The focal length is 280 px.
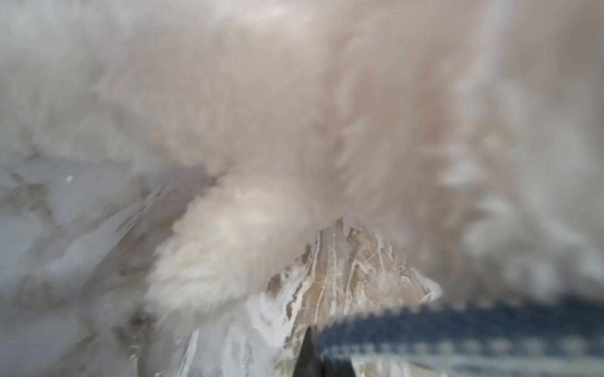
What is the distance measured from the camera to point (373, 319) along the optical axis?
6.7cm

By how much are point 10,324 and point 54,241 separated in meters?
0.033

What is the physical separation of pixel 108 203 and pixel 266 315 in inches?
4.18

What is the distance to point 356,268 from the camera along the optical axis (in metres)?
0.240

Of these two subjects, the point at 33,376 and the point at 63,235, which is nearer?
the point at 33,376

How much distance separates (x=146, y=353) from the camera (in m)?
0.142

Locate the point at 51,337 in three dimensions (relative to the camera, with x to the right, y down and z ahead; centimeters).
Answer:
(-10.3, 5.7, 12.8)

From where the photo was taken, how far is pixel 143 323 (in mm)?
146

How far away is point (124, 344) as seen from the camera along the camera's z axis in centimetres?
13.9

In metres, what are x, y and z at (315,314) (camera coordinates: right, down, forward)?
(0.011, 0.082, 0.201)

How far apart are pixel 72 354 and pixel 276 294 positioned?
101 mm

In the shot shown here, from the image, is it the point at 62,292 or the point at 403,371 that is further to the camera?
the point at 403,371

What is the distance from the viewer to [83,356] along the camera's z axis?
0.130 metres

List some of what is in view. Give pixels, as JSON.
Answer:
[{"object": "striped shirt", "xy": [493, 323]}]

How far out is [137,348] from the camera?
141mm

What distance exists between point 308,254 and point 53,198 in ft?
0.492

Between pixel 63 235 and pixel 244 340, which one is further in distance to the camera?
pixel 244 340

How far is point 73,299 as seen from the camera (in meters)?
0.136
